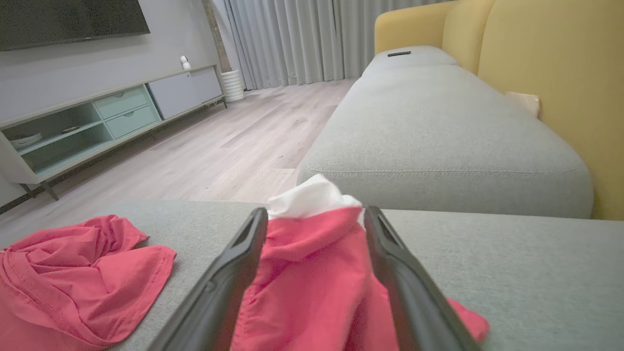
Q: Which one is closer up, the low cabinet at (112, 112) or point (514, 78)?
A. the low cabinet at (112, 112) B. point (514, 78)
A: B
Q: I'm trying to tell which is farther from the camera, point (124, 292) or point (207, 121).
A. point (124, 292) B. point (207, 121)
A: B
Q: Is point (447, 48) less than 10 ft away from where the picture was taken?
A. No B. Yes
A: B
Q: Range to point (109, 79)?
A. 6.5 ft B. 4.6 ft
A: A
Q: Depth difference? point (242, 155) vs. point (332, 144).
A. 0.7 ft B. 0.3 ft C. 1.5 ft D. 3.2 ft
A: D
